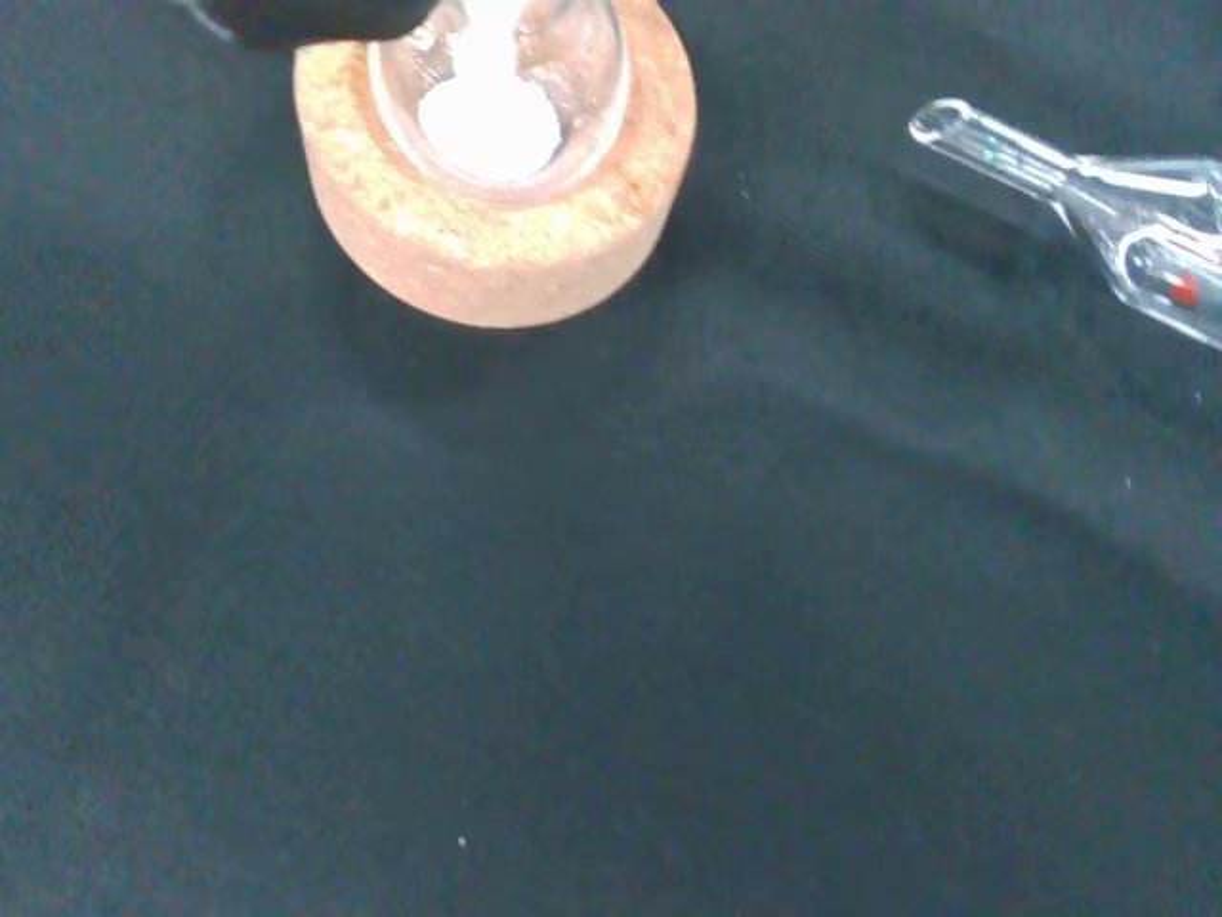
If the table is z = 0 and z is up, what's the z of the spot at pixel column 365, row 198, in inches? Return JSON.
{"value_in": 1.1}
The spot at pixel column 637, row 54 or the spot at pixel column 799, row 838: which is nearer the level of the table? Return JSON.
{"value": "spot at pixel column 799, row 838"}
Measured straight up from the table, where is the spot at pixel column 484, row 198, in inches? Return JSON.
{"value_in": 1.1}
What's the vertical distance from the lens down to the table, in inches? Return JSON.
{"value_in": 8.9}
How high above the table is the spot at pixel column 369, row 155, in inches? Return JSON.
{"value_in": 1.1}
